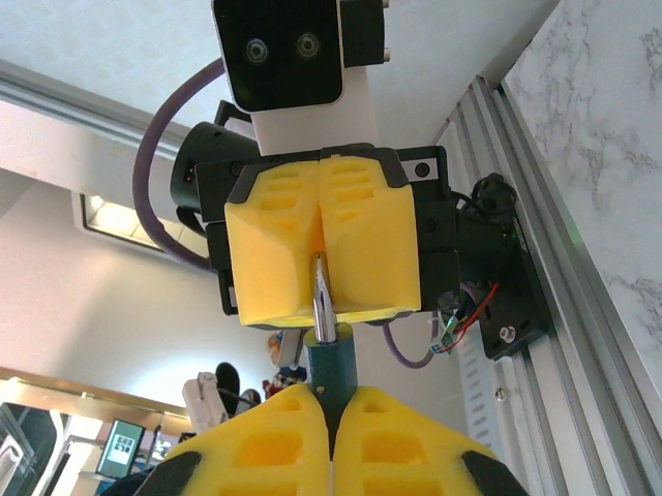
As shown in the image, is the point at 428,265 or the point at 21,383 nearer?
the point at 428,265

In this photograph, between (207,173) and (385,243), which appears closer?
(385,243)

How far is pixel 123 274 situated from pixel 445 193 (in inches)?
125.75

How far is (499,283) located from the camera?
37.0 centimetres

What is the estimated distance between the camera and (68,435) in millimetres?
2968

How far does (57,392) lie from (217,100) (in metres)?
2.78

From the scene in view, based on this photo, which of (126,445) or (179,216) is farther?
(126,445)

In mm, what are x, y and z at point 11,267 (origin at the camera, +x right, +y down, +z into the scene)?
(-2174, 107, 2748)

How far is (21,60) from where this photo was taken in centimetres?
61.8

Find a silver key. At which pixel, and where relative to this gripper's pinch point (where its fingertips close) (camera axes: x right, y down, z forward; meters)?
[322, 295], offset (-0.002, -0.027, -0.010)

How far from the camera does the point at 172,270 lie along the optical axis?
307.4cm

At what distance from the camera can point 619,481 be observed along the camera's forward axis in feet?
0.76

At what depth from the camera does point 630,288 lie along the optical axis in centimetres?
25.8

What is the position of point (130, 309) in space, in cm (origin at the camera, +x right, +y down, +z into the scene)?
(-140.4, 40.9, 284.5)

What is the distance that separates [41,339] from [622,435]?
3.16m

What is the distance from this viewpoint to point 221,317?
3.00 m

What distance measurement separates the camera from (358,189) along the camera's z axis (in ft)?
0.36

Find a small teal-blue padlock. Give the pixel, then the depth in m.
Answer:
(333, 364), 0.082 m

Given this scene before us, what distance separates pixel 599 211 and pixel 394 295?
277 mm
